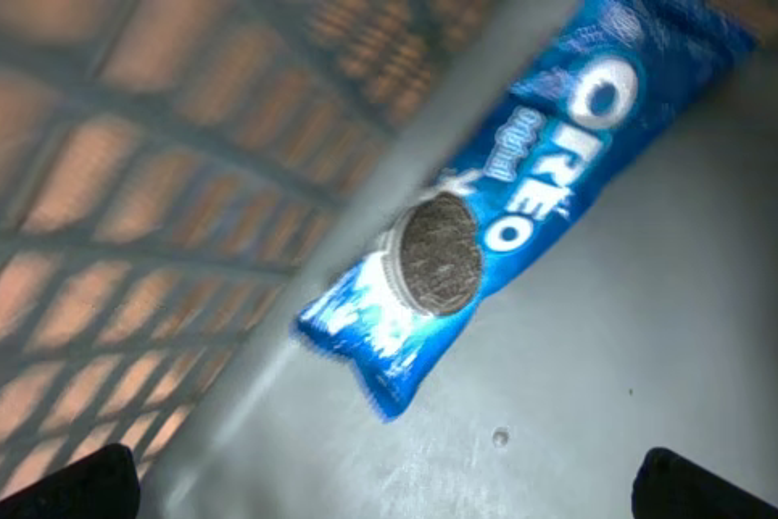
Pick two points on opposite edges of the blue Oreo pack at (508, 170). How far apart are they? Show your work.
True span ≈ 5.2 cm
Edges: (473, 136), (567, 226)
Apparent span = sqrt((567 - 473)^2 + (226 - 136)^2) = 130 px
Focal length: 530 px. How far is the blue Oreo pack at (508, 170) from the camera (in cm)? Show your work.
Depth = focal length * true span / apparent span = 530 * 5.2 / 130 = 21.2 cm
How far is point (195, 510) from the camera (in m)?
0.26
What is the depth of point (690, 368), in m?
0.21
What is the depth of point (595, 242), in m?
0.22
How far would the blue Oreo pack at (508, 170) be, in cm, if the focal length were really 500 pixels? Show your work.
Depth = focal length * true span / apparent span = 500 * 5.2 / 130 = 20.0 cm
